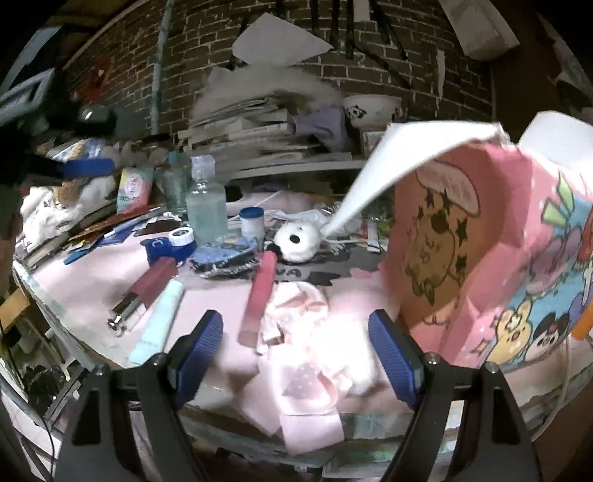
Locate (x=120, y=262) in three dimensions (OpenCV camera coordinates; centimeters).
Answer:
(-21.7, 1.4, 21.8)

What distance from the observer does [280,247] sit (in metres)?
0.218

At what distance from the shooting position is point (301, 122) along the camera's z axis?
0.356m

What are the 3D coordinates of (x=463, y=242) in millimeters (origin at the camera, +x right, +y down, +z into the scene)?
(85, -5, 93)

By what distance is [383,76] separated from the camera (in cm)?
49.1

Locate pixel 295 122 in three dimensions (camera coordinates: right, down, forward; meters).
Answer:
(-0.001, -0.224, 0.352)

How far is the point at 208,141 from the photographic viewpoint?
0.408 m

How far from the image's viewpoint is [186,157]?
0.409 m

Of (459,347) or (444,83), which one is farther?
(444,83)

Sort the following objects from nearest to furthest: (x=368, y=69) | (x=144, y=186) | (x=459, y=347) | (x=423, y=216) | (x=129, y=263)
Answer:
(x=459, y=347) → (x=423, y=216) → (x=129, y=263) → (x=144, y=186) → (x=368, y=69)

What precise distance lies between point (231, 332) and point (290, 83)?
516 millimetres

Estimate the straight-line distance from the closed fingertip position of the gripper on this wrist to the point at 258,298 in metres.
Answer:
0.040

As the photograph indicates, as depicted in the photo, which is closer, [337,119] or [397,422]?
[397,422]

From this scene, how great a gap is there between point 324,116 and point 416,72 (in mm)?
447

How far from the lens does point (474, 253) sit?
82 mm

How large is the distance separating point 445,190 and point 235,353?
16.0 centimetres

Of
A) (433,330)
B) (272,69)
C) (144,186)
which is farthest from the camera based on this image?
(272,69)

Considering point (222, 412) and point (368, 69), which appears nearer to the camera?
point (222, 412)

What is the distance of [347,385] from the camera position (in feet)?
0.293

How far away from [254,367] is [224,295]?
7.6 centimetres

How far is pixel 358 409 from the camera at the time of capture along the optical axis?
0.095 m

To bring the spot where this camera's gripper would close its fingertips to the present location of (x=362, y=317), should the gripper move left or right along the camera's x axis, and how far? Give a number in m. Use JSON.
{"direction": "right", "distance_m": 0.034}

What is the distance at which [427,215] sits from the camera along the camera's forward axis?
13.6cm

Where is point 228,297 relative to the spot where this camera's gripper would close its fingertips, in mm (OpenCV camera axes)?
(-57, 1, 49)

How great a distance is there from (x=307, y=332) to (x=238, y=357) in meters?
0.049

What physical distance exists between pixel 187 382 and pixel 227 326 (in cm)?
8.4

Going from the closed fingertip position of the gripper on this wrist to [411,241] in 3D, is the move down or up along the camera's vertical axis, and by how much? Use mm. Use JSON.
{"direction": "up", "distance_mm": 44}
